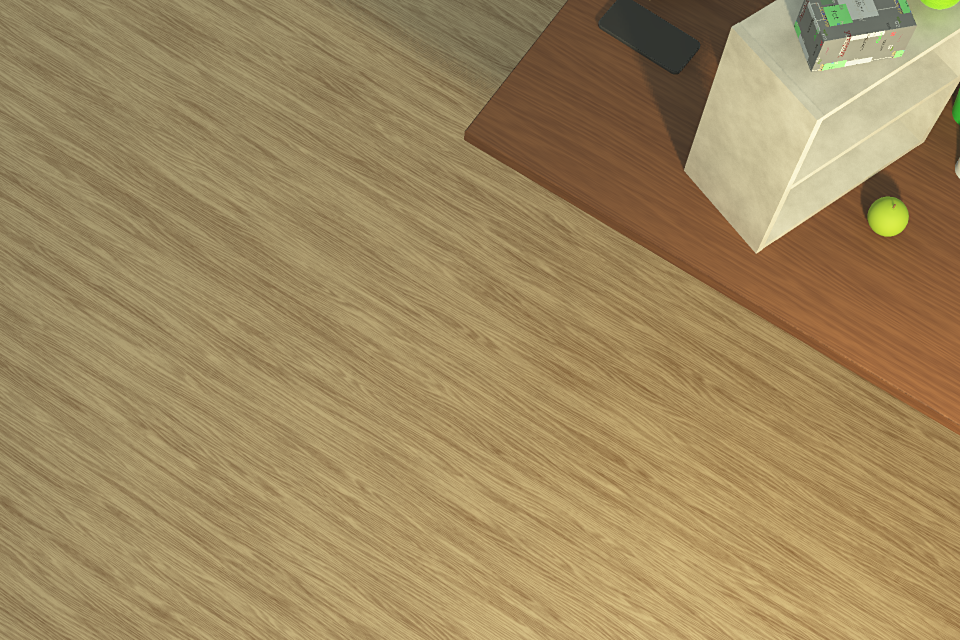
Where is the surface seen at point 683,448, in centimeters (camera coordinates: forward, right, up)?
(304.7, 39.2, -24.8)

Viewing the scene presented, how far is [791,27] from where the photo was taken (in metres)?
2.10

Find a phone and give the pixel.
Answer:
(649, 35)

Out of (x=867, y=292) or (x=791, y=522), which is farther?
(x=791, y=522)

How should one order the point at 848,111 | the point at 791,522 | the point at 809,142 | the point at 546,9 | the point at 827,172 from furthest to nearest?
the point at 546,9, the point at 791,522, the point at 827,172, the point at 848,111, the point at 809,142

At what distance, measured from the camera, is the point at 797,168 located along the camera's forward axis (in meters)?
2.16

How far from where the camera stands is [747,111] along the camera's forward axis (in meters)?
2.18

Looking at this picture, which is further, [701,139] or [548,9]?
[548,9]

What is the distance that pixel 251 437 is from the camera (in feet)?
9.89

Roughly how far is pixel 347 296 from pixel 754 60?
126.0 centimetres

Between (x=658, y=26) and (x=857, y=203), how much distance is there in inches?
16.89

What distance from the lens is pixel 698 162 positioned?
2388mm

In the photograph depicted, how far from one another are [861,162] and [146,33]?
1.64 m

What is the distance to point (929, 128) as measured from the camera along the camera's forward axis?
2440 millimetres

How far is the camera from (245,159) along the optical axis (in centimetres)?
326.4

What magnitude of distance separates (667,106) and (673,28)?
0.470 feet

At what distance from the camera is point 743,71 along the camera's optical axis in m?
2.13

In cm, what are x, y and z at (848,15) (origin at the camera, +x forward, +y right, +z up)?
(202.8, 47.3, 39.1)
